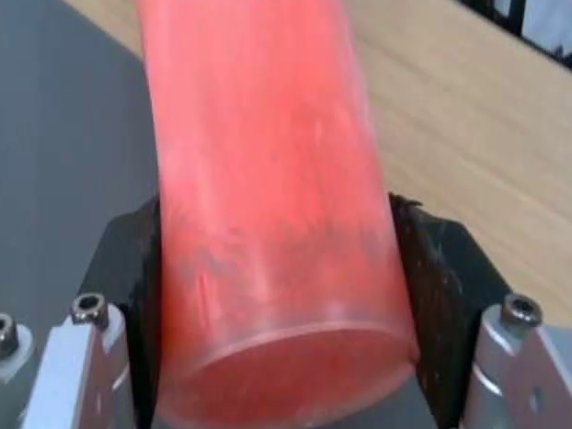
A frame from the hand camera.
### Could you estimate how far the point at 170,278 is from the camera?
10.4 cm

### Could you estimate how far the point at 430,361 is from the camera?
10.7 cm

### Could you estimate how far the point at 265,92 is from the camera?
10.7 cm

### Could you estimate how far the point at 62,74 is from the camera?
20.5 cm

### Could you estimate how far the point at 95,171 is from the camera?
18.5 cm

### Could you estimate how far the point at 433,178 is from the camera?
25.8 cm

